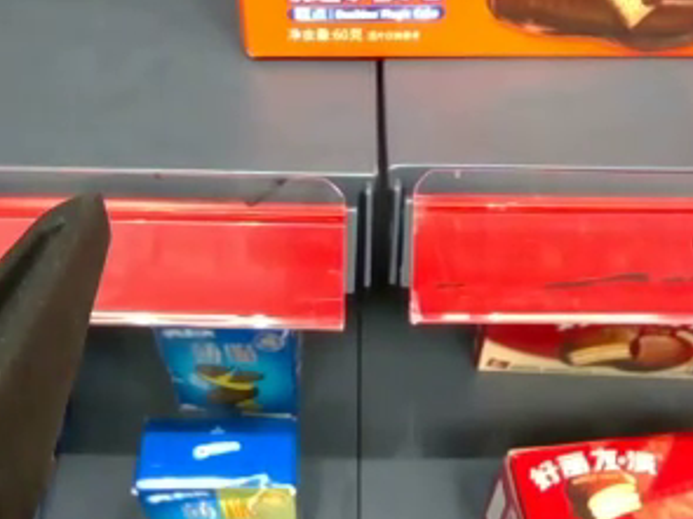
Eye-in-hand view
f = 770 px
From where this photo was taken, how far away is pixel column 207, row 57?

0.266 metres

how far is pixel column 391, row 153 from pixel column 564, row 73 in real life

0.073 metres

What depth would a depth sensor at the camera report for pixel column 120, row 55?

0.266 metres

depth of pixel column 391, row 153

0.238 metres

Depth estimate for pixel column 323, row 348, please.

0.663 metres

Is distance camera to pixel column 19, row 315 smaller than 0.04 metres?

no

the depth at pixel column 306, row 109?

0.251 metres

